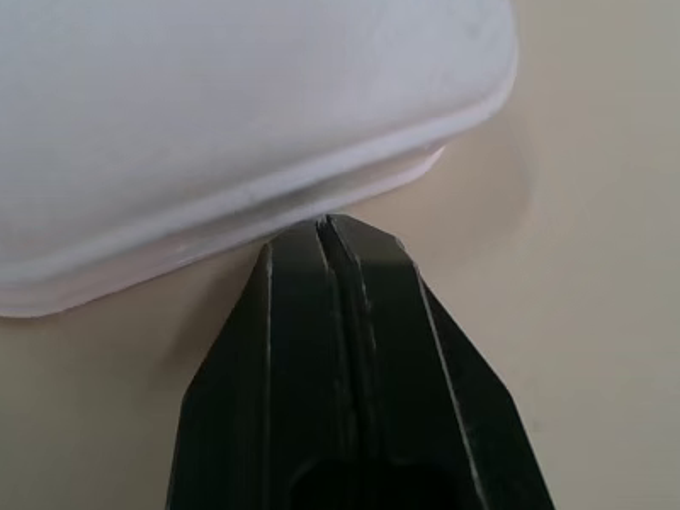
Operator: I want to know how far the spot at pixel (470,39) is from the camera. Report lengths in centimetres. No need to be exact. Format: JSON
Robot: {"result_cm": 10}
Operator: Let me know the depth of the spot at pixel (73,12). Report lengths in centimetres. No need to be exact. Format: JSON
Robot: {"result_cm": 8}
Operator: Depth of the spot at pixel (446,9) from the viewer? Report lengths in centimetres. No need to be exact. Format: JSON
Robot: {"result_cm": 10}
